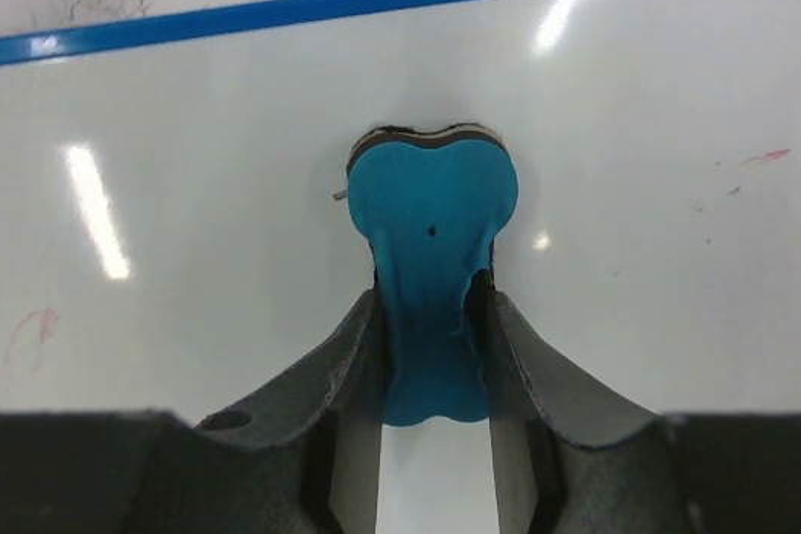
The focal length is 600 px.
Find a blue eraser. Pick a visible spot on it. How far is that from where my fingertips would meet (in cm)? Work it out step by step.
Where the fingertips would meet: at (436, 306), depth ~ 14.9 cm
Blue eraser: at (429, 200), depth ~ 12.7 cm
Ahead = object depth - fingertip depth = 12.7 - 14.9 = -2.2 cm
Right of the fingertips ~ -0.1 cm
Down from the fingertips ~ -2.6 cm
Total distance = sqrt(ahead**2 + right**2 + down**2) = sqrt((-2.2)**2 + (-0.1)**2 + (-2.6)**2) = 3.4 cm
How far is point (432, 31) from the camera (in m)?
0.136
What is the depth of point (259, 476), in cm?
4.6
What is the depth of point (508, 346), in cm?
10.7
